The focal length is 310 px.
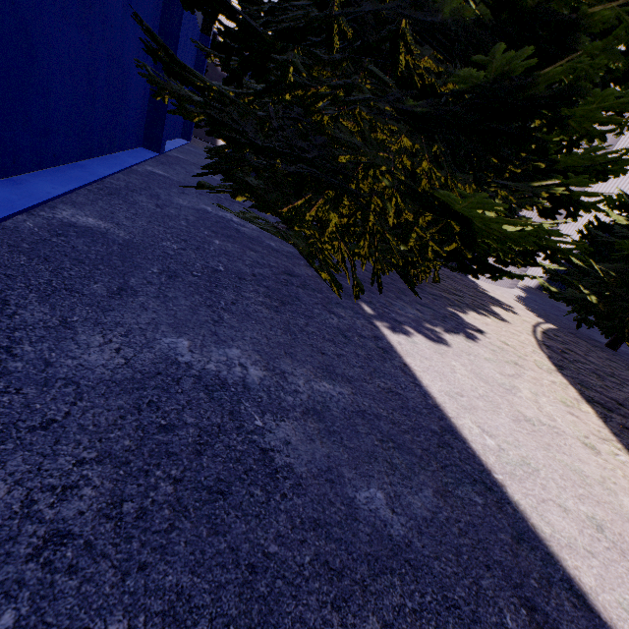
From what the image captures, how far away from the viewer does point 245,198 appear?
3.90 m

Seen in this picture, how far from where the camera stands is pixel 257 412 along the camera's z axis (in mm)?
2006

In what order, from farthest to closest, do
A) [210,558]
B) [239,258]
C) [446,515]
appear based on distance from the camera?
1. [239,258]
2. [446,515]
3. [210,558]

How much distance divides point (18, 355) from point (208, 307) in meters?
1.39

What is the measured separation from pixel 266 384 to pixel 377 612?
1359 millimetres

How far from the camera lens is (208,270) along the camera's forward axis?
362 centimetres

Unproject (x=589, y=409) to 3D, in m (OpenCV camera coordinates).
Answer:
(3.89, 1.34, 4.45)

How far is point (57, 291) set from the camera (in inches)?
90.3

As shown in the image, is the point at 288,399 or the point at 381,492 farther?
the point at 288,399

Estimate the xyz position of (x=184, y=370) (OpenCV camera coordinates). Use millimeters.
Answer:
(-865, 369, 2088)

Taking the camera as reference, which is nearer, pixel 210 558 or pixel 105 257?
pixel 210 558

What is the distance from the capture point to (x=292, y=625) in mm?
1158

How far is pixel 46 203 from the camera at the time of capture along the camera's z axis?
11.6 ft

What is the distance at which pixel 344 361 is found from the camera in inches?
118

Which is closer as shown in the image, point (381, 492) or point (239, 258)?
point (381, 492)

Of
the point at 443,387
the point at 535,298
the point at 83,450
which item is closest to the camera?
the point at 83,450

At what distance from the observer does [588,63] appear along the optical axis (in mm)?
2439

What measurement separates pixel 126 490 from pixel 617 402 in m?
7.15

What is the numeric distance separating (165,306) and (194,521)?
5.88 ft

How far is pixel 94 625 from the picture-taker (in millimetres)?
978

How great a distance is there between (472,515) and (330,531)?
3.31 feet

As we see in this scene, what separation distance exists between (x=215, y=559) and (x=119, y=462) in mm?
605

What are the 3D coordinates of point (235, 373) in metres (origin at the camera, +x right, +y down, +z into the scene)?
(-0.57, 0.43, 2.25)
